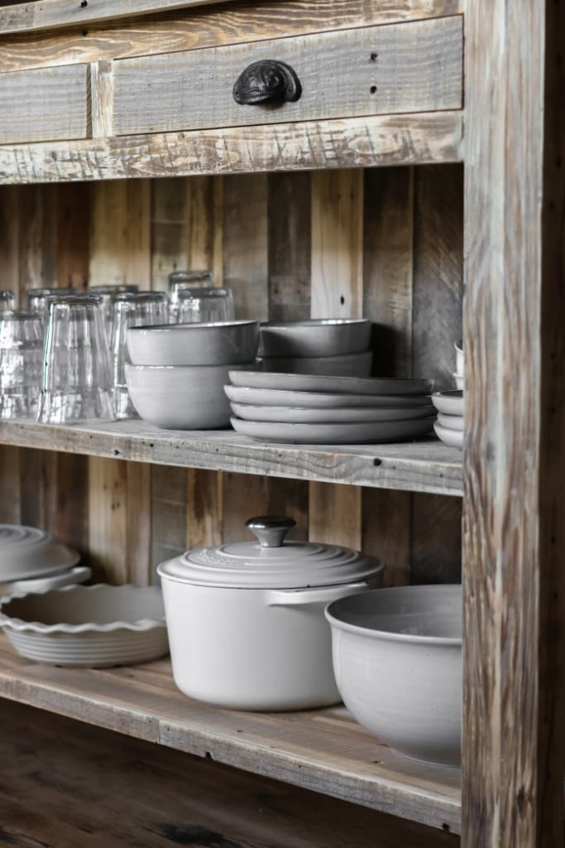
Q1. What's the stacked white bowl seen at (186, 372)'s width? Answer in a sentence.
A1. The stacked white bowl seen at (186, 372) has a width of 0.16 metres.

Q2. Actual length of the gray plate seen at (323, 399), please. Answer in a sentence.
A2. A ruler laid along the gray plate seen at (323, 399) would read about 0.22 metres.

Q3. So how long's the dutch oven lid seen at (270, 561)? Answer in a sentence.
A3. At full length, the dutch oven lid seen at (270, 561) measures close to 0.25 metres.

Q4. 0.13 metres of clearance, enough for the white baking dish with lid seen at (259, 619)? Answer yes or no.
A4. no

